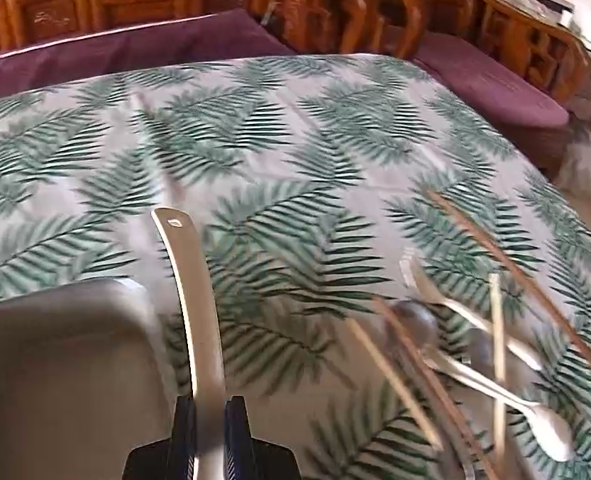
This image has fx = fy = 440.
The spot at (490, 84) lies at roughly 40.9 inches from the camera.
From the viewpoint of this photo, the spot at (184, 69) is 22.5 inches away.
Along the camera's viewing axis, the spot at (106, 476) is 7.9 inches out.
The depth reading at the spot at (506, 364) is 12.2 inches.
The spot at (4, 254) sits 11.8 inches from the camera.
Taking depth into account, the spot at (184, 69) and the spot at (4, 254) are 14.9 inches apart.
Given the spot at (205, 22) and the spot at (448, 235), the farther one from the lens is the spot at (205, 22).
